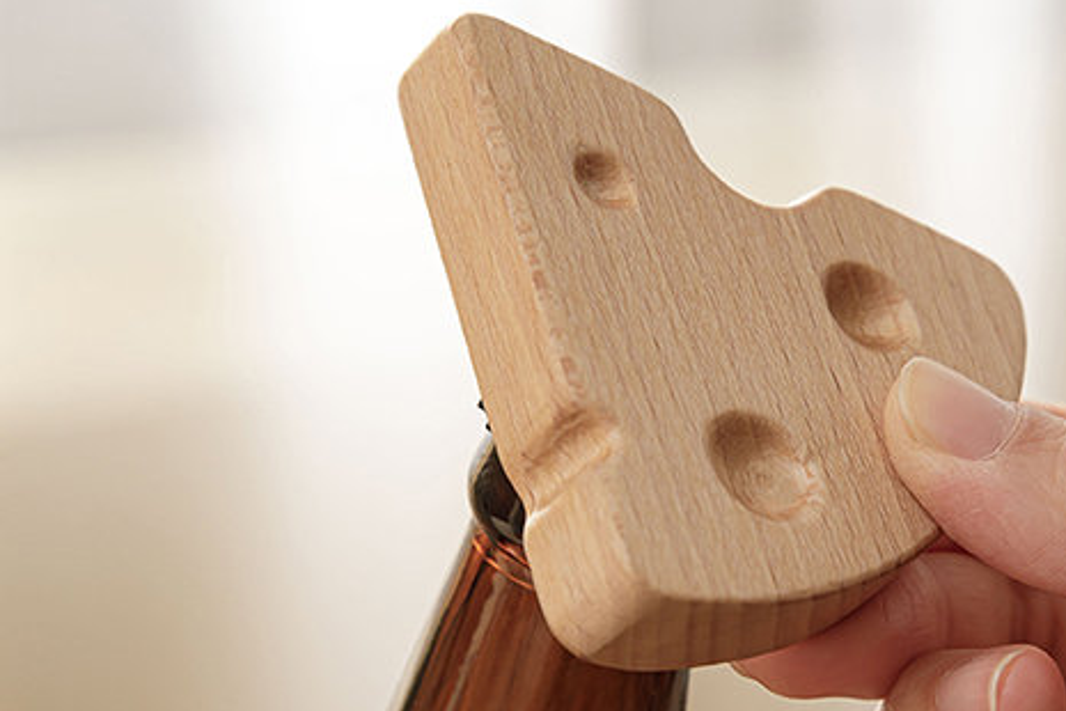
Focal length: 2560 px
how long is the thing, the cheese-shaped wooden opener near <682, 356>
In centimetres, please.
7.0 cm

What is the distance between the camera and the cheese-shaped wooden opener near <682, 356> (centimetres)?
25.6 cm

